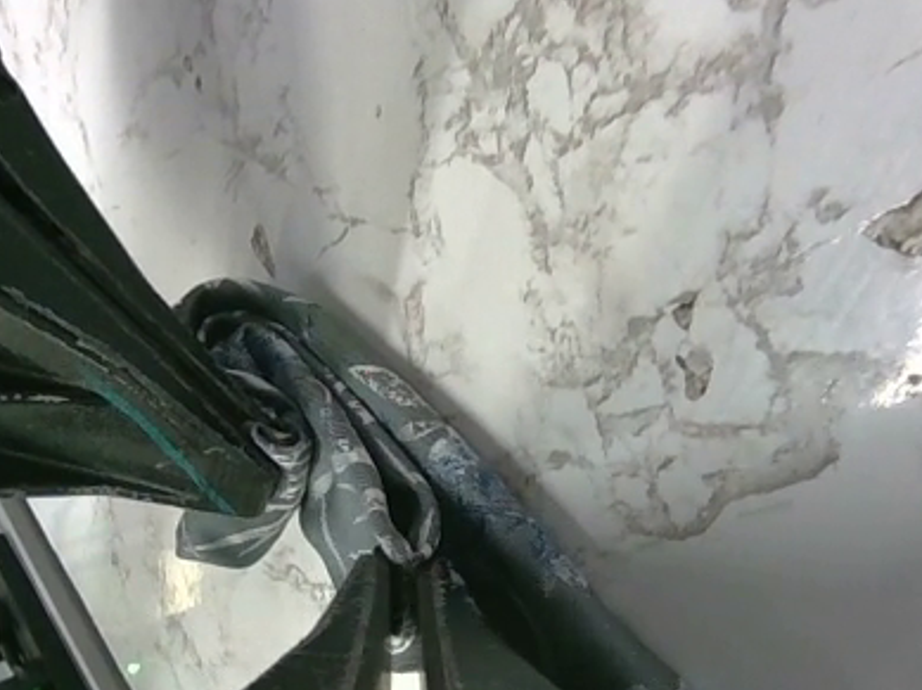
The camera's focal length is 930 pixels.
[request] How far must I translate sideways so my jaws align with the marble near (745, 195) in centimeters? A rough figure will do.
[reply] About 4 cm right, I think.
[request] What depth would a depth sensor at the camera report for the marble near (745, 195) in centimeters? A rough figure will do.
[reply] 10 cm or so.
